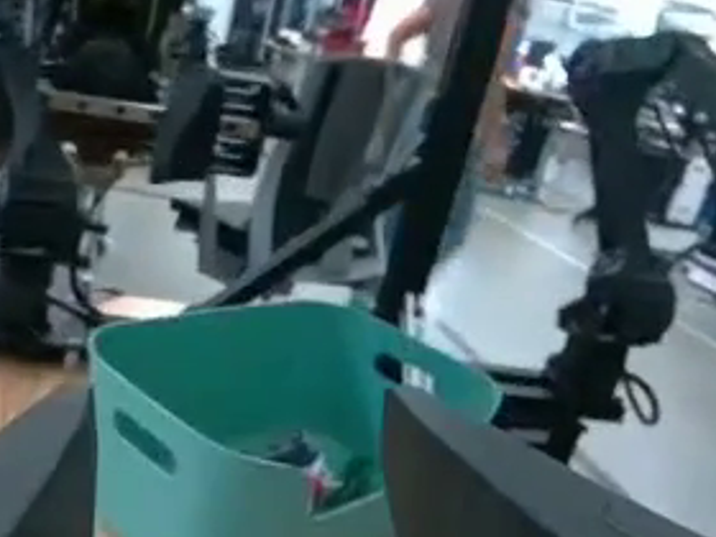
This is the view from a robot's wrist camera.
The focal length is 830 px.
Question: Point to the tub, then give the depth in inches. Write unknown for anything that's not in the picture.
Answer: column 241, row 466, 17 in

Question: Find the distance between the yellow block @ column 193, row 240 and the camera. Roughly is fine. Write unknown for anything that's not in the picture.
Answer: unknown

